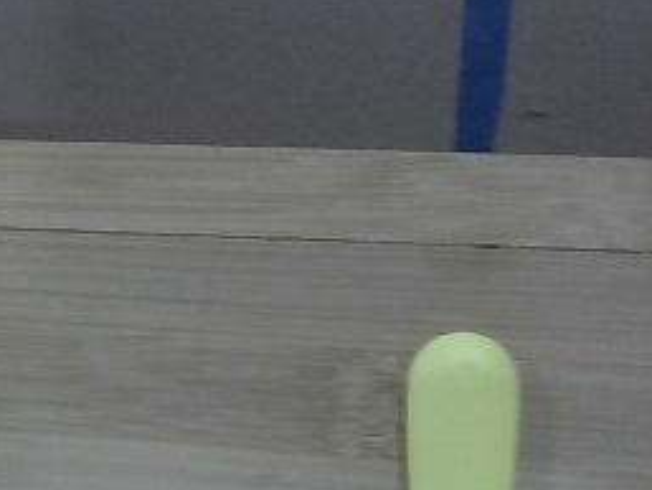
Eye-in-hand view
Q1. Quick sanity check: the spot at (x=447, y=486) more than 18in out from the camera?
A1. no

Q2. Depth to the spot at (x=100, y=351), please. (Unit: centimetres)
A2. 25.8cm

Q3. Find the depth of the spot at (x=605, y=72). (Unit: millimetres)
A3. 269mm

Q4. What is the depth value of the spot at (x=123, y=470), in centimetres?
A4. 25.6cm

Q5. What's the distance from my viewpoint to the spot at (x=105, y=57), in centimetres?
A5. 27.8cm

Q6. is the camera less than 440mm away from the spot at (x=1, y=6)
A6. yes

